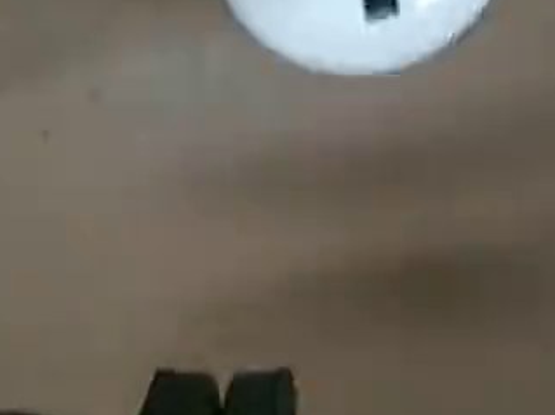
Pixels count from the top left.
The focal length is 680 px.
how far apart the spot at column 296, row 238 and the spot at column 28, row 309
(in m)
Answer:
0.151 meters
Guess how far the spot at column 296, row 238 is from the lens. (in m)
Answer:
0.343 meters
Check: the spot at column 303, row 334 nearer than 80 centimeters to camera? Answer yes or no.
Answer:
Yes
